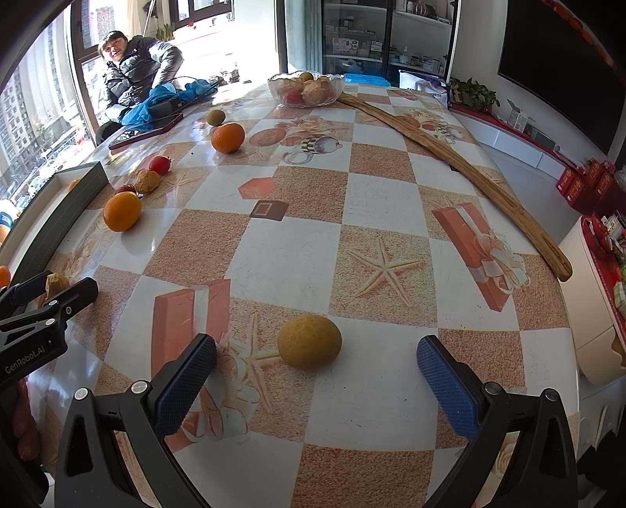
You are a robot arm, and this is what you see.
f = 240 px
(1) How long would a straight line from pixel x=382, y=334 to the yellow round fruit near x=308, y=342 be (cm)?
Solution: As the crow flies, pixel x=382, y=334 to the yellow round fruit near x=308, y=342 is 4.2 centimetres.
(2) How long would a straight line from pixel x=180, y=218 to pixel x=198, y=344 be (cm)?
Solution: As the crow flies, pixel x=180, y=218 to pixel x=198, y=344 is 11.5 centimetres.
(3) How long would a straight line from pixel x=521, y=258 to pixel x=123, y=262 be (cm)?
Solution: As the crow flies, pixel x=521, y=258 to pixel x=123, y=262 is 30.9 centimetres.
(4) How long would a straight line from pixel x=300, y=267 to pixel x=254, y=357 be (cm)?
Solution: As the crow flies, pixel x=300, y=267 to pixel x=254, y=357 is 5.7 centimetres.
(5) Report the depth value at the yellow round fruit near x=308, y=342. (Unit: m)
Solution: The yellow round fruit near x=308, y=342 appears at a camera distance of 0.095 metres.
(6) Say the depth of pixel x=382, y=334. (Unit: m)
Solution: Seen from the camera, pixel x=382, y=334 lies at a depth of 0.116 metres.
